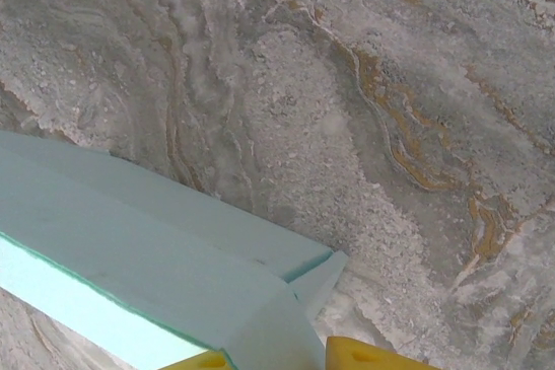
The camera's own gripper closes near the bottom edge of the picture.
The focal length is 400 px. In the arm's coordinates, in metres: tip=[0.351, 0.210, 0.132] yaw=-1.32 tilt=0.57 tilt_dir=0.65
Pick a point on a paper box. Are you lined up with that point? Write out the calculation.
Paper box: at (142, 259)
Where the gripper would land: (289, 358)
Gap right in the picture ≈ -0.039 m
Gap up in the picture ≈ 0.024 m
Picture right, in the arm's axes = (cos(yaw), sin(yaw)) = (cos(-1.32), sin(-1.32)) = (0.248, -0.969)
Picture up, in the arm's axes = (-sin(yaw), cos(yaw)) = (0.969, 0.248)
Move = gap right × picture right + gap up × picture up = -0.039 × (0.248, -0.969) + 0.024 × (0.969, 0.248) = (0.014, 0.044) m
Goal = tip + move = (0.351, 0.210) + (0.014, 0.044) = (0.365, 0.254) m
Distance to move = √(0.014² + 0.044²) = 0.046 m
Lined up (within 0.02 m)? 0.046 ≥ 0.02, so no
